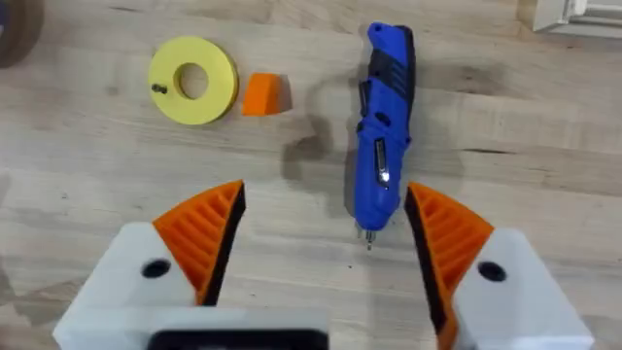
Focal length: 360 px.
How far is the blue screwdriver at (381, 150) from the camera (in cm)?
37.0
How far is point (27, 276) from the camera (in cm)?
42.4
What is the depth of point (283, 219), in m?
0.406
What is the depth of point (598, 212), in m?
0.398
